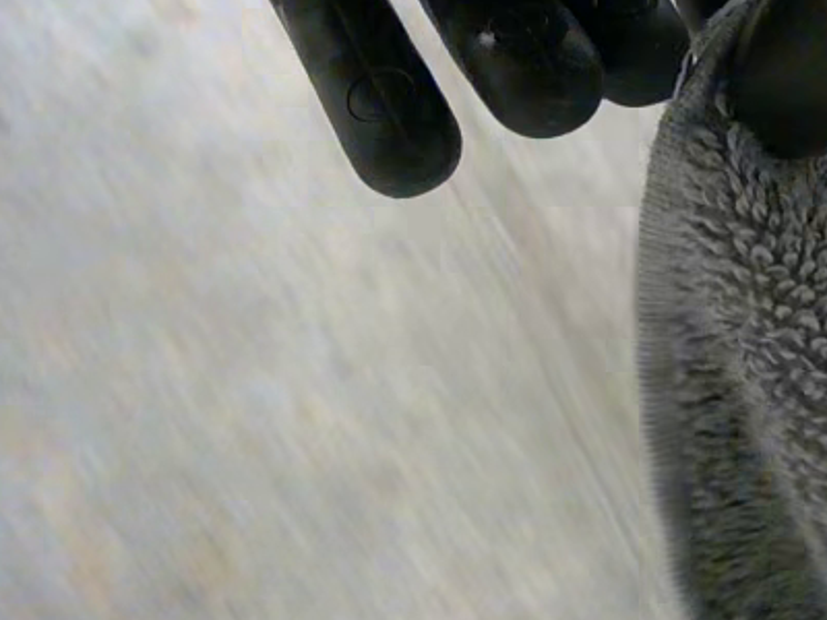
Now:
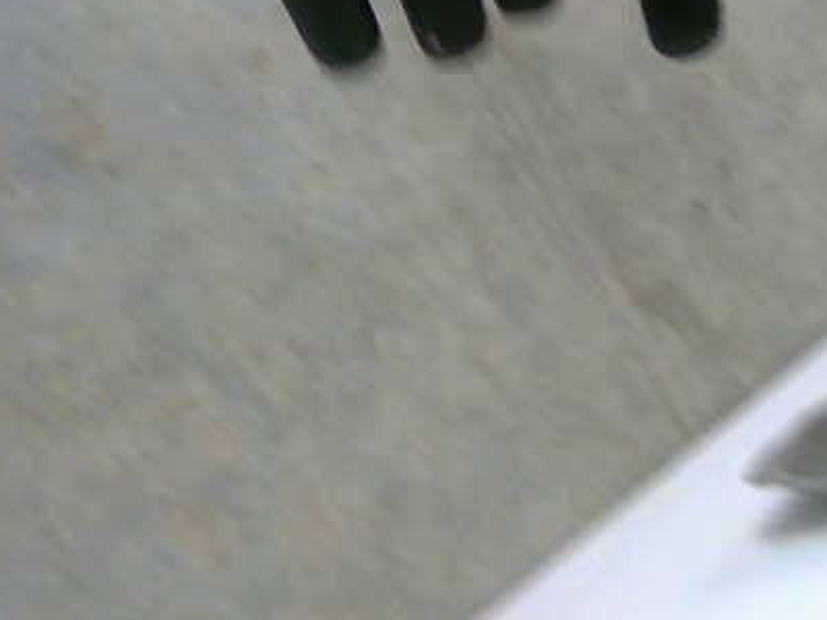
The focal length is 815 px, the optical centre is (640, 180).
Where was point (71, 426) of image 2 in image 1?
out of view
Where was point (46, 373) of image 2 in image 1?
out of view
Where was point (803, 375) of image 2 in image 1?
out of view
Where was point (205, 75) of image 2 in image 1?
[342, 502]
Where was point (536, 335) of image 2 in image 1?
out of view
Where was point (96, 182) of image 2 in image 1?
out of view
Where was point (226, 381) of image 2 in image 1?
out of view
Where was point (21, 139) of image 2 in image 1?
[157, 582]
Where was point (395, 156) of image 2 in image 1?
[525, 587]
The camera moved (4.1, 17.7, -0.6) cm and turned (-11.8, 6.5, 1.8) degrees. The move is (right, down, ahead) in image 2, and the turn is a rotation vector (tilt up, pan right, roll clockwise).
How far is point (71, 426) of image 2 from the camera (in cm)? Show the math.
Match in image 1: out of view, so can't triangulate
Depth by eye: about 47.9 cm
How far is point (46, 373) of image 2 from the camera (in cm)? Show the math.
Match in image 1: out of view, so can't triangulate
Depth by eye: about 47.9 cm
